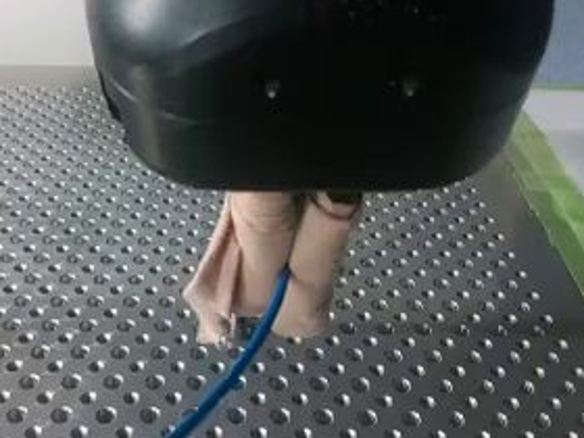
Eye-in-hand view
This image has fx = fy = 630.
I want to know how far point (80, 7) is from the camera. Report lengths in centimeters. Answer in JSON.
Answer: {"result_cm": 104.9}
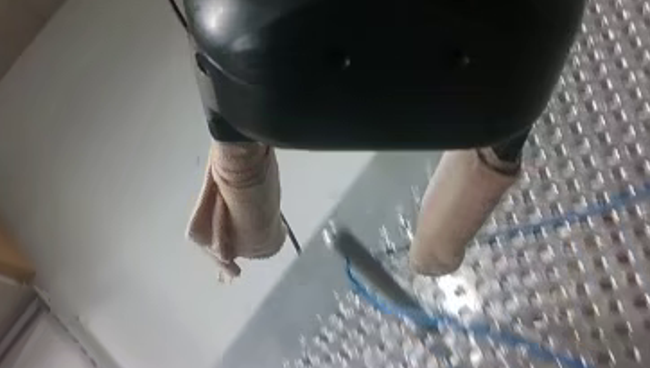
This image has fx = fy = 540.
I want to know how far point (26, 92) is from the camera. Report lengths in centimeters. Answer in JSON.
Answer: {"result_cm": 200.7}
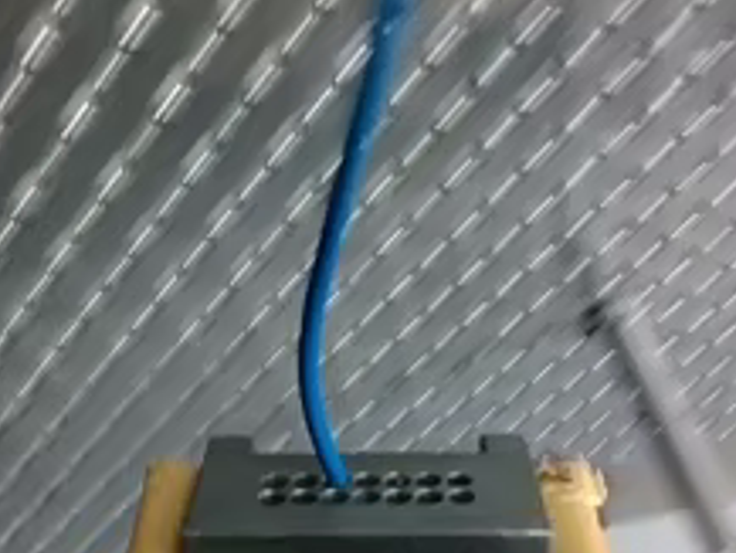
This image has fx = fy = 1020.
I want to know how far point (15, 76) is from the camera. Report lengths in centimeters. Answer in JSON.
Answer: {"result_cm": 20.6}
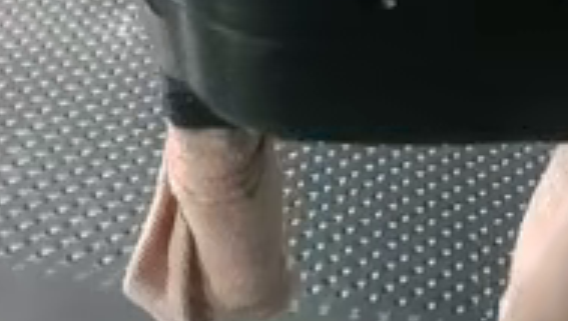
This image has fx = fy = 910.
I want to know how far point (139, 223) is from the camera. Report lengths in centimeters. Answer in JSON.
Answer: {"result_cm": 64.0}
